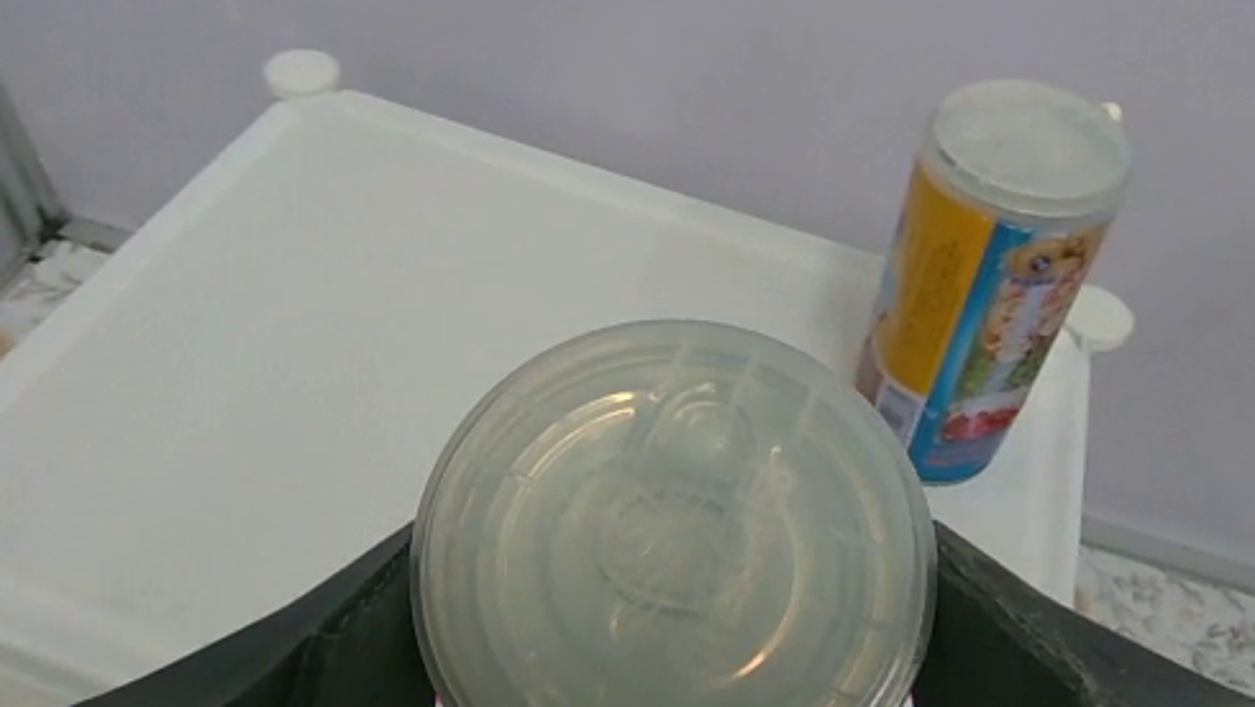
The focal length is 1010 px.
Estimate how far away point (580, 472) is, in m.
0.126
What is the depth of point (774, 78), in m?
0.583
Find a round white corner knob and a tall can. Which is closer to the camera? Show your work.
Round white corner knob: at (298, 73), depth ≈ 49.1 cm
Tall can: at (1020, 172), depth ≈ 29.9 cm
Depths: 29.9 < 49.1
Closer to the camera: tall can
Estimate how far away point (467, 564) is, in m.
0.122
